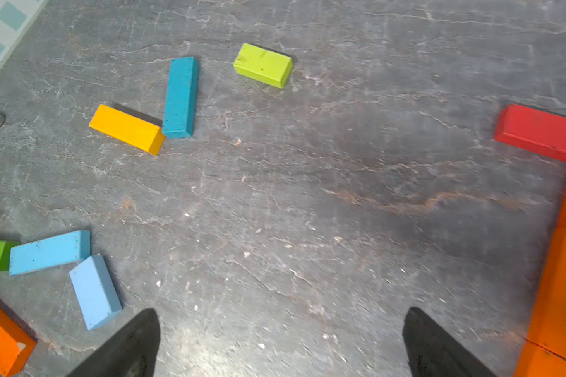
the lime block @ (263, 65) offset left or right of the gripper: 0.9 in left
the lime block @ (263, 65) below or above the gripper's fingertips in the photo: above
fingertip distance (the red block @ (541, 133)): 10.7 in
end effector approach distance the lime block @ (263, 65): 9.7 in
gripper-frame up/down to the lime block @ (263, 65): 2.6 in up
